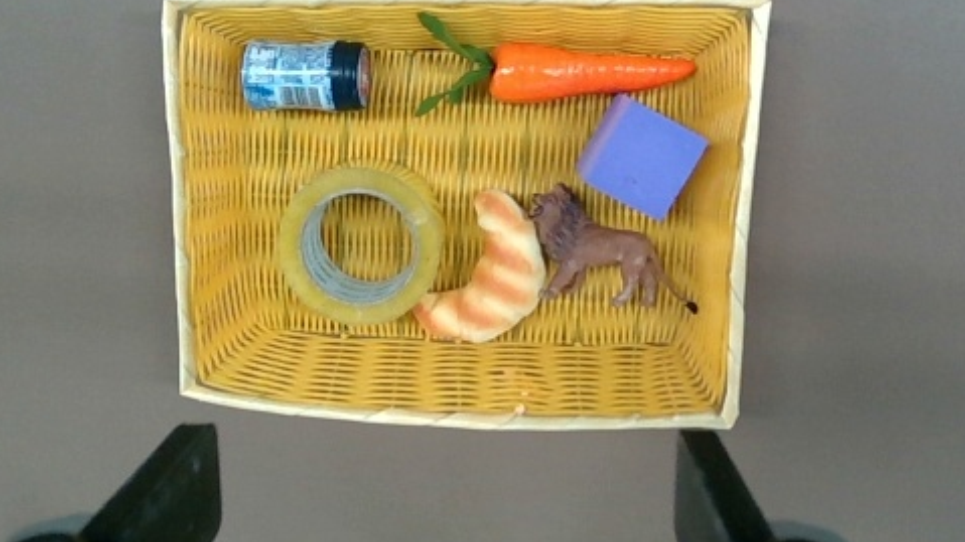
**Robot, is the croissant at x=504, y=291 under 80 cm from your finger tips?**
yes

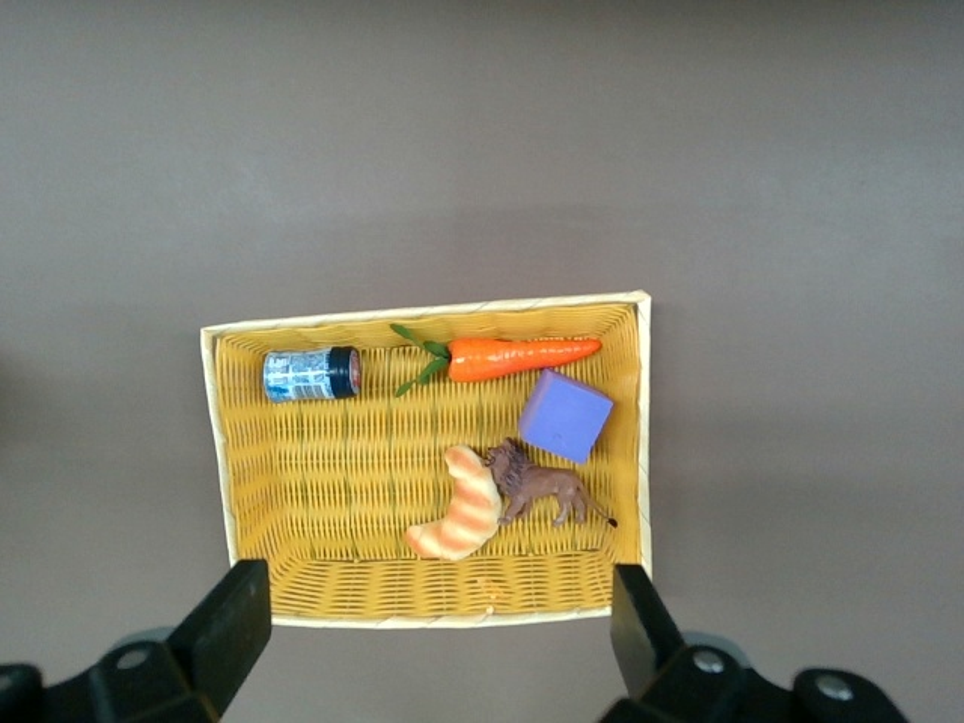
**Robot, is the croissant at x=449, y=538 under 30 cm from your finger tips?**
no

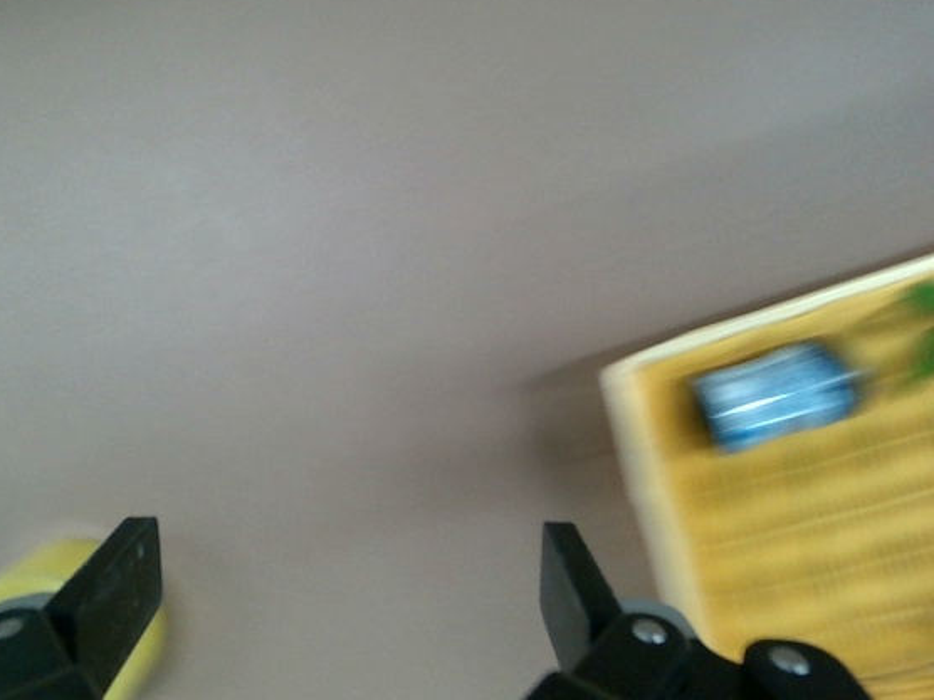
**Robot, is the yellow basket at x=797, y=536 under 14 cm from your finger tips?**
no

